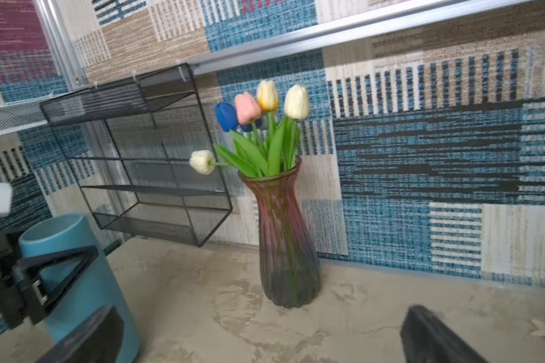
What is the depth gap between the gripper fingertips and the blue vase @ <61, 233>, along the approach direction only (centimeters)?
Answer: 22.1
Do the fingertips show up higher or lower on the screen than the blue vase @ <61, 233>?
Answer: Lower.
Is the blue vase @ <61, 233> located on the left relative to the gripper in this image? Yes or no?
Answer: Yes.
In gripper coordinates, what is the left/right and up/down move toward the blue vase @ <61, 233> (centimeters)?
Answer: left: 23.9 and down: 14.8
